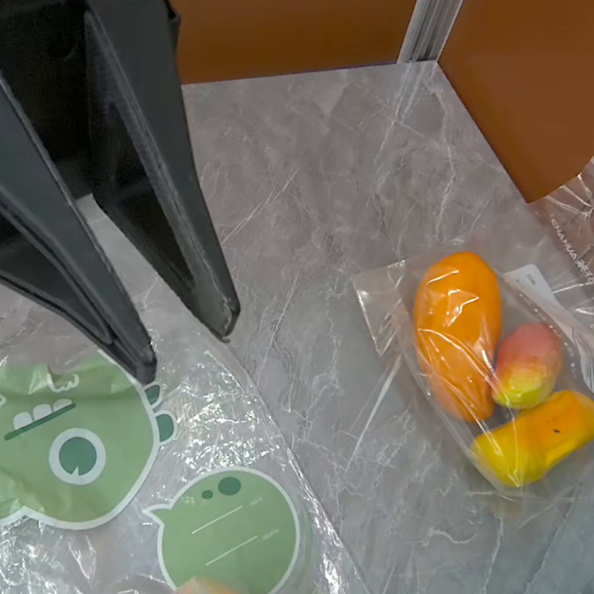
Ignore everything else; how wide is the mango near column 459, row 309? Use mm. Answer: 69 mm.
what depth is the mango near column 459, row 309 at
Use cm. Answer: 48 cm.
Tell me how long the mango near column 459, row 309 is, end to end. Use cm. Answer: 14 cm.
